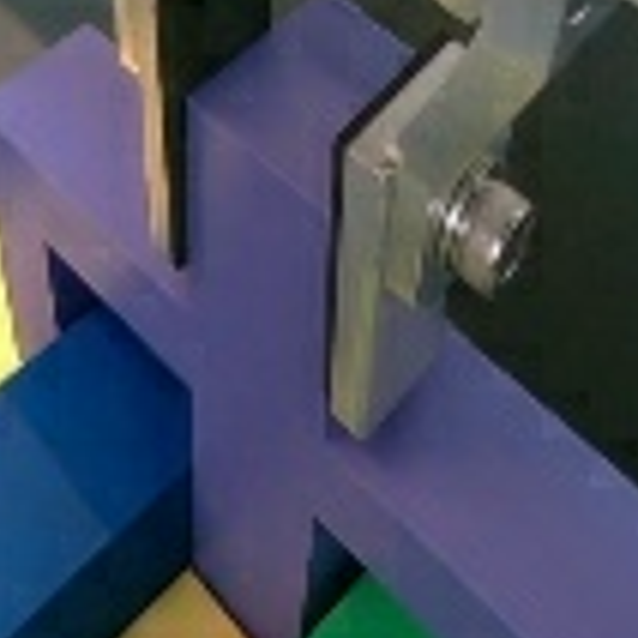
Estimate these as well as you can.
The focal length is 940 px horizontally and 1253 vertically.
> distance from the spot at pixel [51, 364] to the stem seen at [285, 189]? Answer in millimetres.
79 mm.
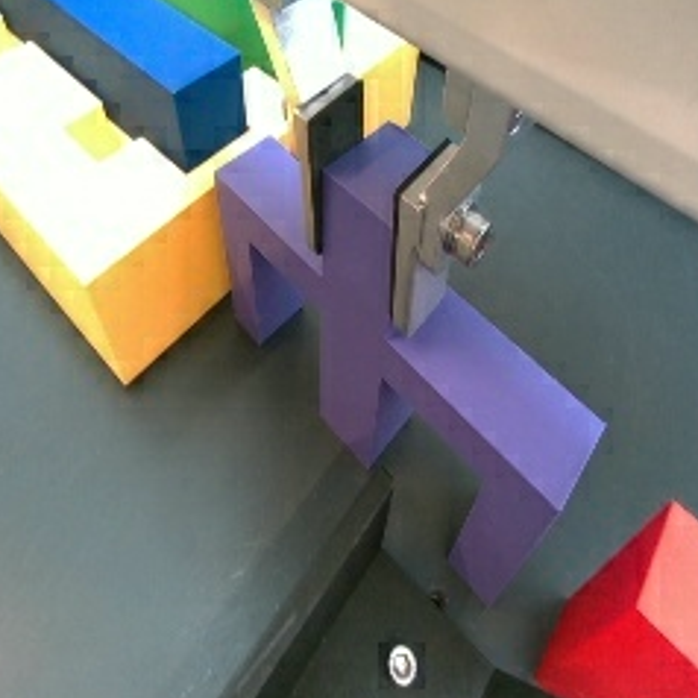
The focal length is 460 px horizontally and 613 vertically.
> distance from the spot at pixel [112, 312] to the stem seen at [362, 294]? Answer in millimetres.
106 mm.
